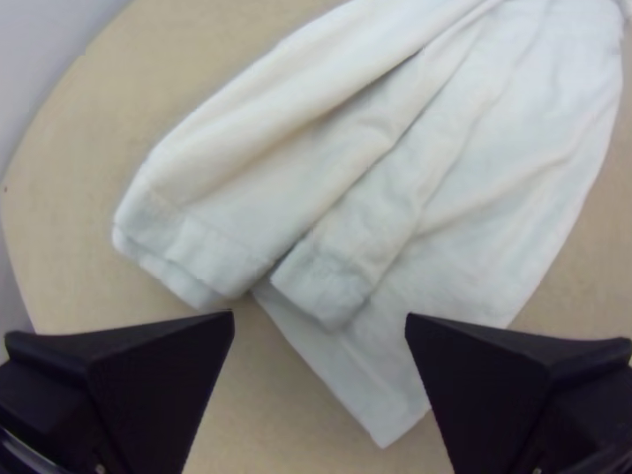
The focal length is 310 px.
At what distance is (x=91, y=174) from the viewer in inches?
6.99

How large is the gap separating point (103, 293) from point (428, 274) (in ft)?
0.64

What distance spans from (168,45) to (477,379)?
0.28 m

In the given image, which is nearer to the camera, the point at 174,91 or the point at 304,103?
the point at 304,103

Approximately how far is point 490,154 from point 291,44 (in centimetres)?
11.5

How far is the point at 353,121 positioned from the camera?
13.4 cm

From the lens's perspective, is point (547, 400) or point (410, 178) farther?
point (410, 178)

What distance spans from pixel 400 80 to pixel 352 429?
17.4 centimetres

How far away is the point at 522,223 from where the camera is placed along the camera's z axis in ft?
0.43

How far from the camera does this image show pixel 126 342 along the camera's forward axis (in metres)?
0.05

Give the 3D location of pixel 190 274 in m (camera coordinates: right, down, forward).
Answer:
(-0.052, 0.015, 0.119)

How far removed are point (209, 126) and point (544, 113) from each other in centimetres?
18.8

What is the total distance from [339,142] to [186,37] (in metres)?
0.17

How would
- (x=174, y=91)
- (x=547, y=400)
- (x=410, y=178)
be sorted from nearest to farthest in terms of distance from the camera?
1. (x=547, y=400)
2. (x=410, y=178)
3. (x=174, y=91)

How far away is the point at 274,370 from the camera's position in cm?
13.9

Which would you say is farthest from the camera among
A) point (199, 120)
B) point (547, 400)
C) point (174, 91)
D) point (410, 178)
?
point (174, 91)

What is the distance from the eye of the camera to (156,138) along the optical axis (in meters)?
0.17

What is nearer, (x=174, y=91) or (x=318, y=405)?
(x=318, y=405)

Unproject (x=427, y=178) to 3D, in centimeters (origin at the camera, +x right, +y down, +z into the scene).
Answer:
(5.3, -2.8, 13.8)

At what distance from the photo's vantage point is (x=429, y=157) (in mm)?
139

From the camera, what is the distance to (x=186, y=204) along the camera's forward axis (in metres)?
0.12

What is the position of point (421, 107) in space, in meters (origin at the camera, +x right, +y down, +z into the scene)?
(0.053, -0.066, 0.137)

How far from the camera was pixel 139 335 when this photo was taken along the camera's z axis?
0.06 metres
